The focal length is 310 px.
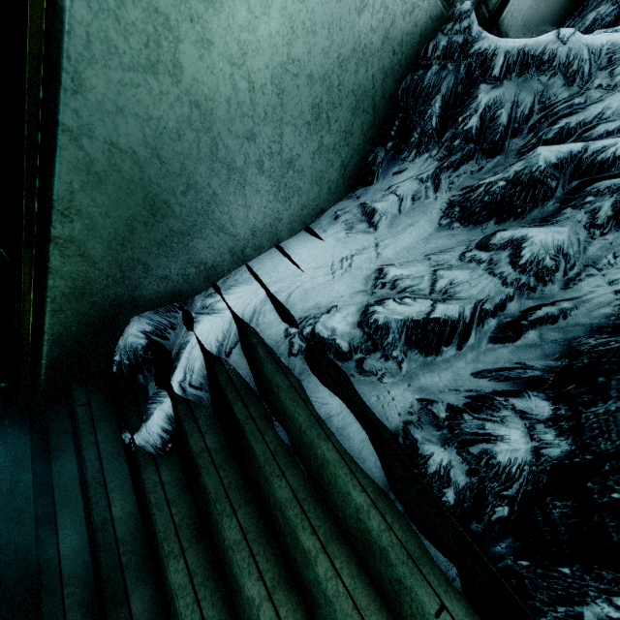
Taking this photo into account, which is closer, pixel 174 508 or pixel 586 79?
pixel 174 508

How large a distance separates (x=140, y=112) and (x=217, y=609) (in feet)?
5.55

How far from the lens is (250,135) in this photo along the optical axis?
4.41 ft

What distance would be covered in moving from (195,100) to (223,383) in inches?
44.5

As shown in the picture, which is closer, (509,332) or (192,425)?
(509,332)

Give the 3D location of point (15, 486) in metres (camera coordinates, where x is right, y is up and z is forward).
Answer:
(-1.23, -0.74, 1.29)

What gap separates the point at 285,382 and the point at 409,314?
590 millimetres

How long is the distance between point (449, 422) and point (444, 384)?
0.15 m

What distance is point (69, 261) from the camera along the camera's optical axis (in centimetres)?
126

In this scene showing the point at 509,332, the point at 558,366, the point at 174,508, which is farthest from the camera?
the point at 174,508

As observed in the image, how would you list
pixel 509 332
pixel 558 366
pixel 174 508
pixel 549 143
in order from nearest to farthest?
pixel 558 366, pixel 509 332, pixel 174 508, pixel 549 143

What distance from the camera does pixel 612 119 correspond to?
3.85 feet

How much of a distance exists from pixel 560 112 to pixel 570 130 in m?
0.11

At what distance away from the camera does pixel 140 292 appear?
4.99 ft

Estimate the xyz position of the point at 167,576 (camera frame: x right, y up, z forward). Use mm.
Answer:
(-475, -888, 1031)

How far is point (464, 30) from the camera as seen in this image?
146 cm

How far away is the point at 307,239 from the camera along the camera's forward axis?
1798 millimetres

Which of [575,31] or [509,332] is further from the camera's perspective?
[575,31]

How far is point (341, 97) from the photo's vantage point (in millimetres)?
1469

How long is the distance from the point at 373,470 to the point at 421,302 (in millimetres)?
656

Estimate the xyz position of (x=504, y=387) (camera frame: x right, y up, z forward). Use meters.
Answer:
(0.63, -0.25, 1.01)

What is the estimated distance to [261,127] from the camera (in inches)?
53.1

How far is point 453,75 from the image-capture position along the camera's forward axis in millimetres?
1510
